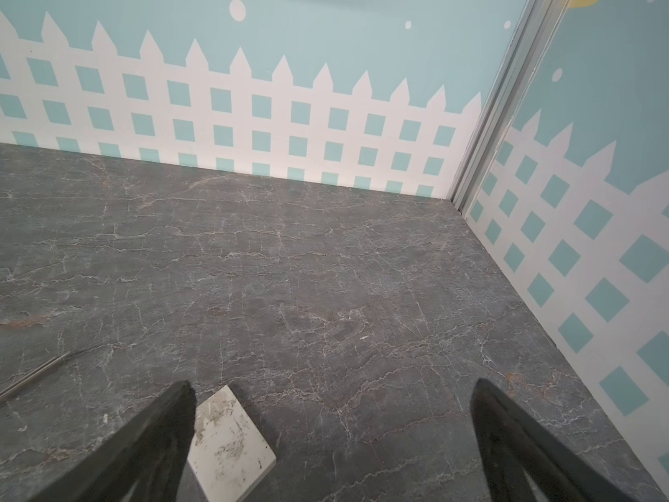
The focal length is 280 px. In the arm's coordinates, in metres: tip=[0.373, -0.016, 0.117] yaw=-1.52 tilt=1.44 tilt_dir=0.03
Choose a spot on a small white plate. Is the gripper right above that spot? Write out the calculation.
Small white plate: pixel (229, 444)
Where the gripper would land: below the picture
Gap right in the picture ≈ -0.045 m
Gap up in the picture ≈ 0.024 m
Picture right, in the arm's axes = (cos(yaw), sin(yaw)) = (cos(-1.52), sin(-1.52)) = (0.051, -0.999)
Picture up, in the arm's axes = (-sin(yaw), cos(yaw)) = (0.999, 0.051)
Move = gap right × picture right + gap up × picture up = -0.045 × (0.051, -0.999) + 0.024 × (0.999, 0.051) = (0.022, 0.046) m
Goal = tip + move = (0.373, -0.016) + (0.022, 0.046) = (0.395, 0.030) m
Length of the move = √(0.022² + 0.046²) = 0.051 m
Lined up (within 0.02 m)? 0.051 ≥ 0.02, so no
